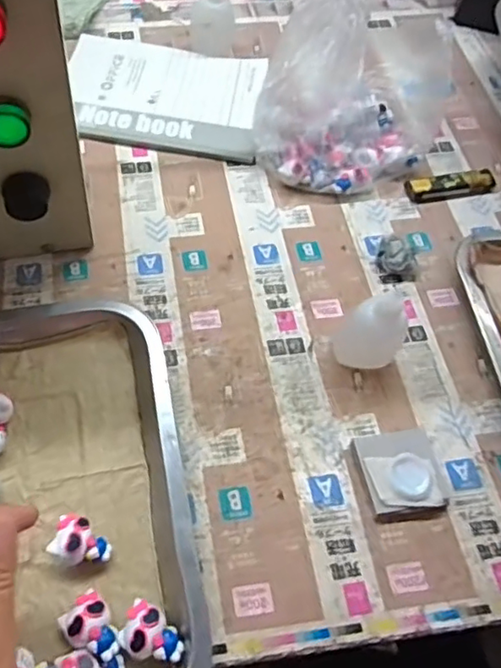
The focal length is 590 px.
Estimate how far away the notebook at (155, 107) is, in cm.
58.3
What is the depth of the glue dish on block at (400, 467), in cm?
38.5
